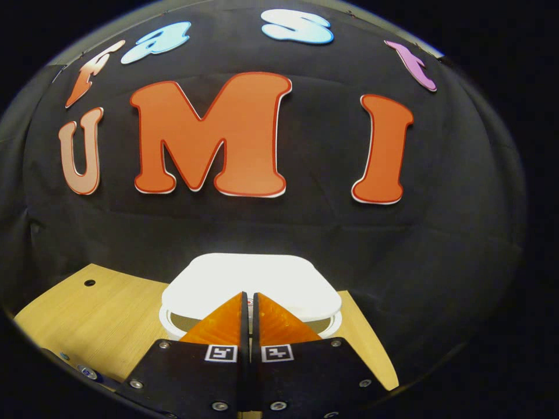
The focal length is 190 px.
From where this photo was taken, how far away is the spot at (390, 216)?
0.398 m.
farther from camera: the spot at (257, 167) or the spot at (390, 257)?
The spot at (390, 257).
Depth to the spot at (364, 199), please.
0.377 m.
How far would I have to move to get from the spot at (311, 249) to the spot at (275, 201) in a straight line?
0.159 m.
Distance of the spot at (275, 201) from the lens?
0.368 m.
